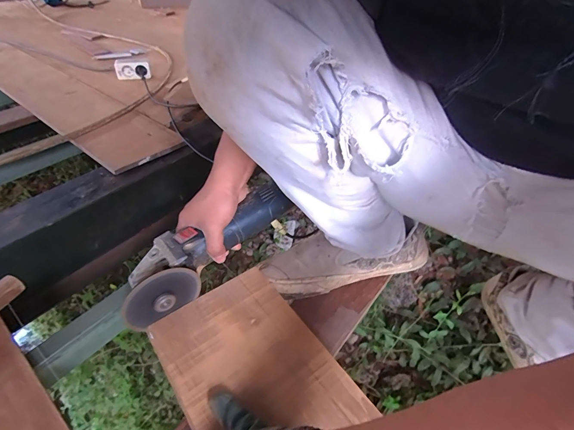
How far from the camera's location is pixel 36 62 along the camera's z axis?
1.03 metres

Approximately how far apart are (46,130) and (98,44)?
54.7cm

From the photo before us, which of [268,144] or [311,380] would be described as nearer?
[268,144]

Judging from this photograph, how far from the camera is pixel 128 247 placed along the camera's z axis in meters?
0.79

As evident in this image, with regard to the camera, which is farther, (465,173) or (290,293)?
(290,293)

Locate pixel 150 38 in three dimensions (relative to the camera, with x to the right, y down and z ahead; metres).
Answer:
(-0.562, -0.724, 1.291)

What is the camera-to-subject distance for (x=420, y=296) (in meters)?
1.51

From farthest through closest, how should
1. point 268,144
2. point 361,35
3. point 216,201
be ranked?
1. point 216,201
2. point 268,144
3. point 361,35

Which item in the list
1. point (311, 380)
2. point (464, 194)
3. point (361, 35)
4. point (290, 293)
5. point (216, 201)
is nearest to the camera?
point (361, 35)

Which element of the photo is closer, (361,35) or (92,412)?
(361,35)

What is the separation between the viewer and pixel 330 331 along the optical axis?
1.506ft

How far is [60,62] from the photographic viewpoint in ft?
3.46

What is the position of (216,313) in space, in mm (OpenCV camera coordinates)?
(-96, 132, 429)

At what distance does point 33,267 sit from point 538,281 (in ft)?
2.70

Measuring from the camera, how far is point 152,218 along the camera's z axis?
808 mm

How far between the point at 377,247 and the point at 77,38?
1.43m

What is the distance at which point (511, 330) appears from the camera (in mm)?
424

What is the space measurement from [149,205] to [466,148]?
2.291ft

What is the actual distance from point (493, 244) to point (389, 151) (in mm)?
169

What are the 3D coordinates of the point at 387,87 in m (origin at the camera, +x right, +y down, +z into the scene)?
(0.076, -0.099, 0.257)

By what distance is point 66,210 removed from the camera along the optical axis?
0.59 meters

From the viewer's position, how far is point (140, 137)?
758 millimetres

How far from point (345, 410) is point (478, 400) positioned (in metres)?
0.20
